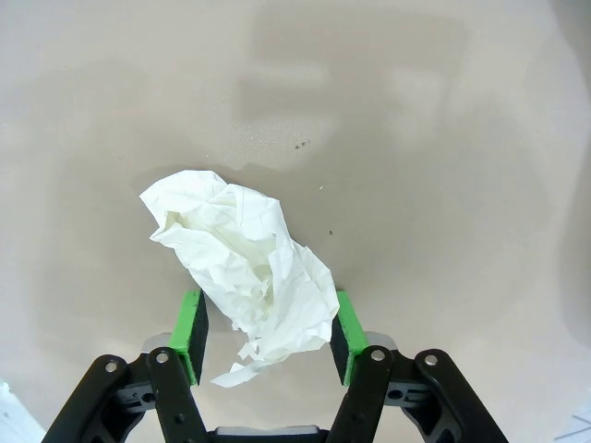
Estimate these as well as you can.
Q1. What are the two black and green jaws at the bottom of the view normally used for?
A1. Gripping and picking up objects

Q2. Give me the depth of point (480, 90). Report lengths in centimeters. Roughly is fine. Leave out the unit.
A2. 10

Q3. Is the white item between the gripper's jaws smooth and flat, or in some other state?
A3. It is crumpled and bunched up.

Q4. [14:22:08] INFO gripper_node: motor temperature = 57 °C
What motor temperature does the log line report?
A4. 57 °C

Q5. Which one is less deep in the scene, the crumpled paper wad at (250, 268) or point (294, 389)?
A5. crumpled paper wad at (250, 268)

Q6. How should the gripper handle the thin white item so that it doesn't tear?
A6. Pinch it gently and lift slowly

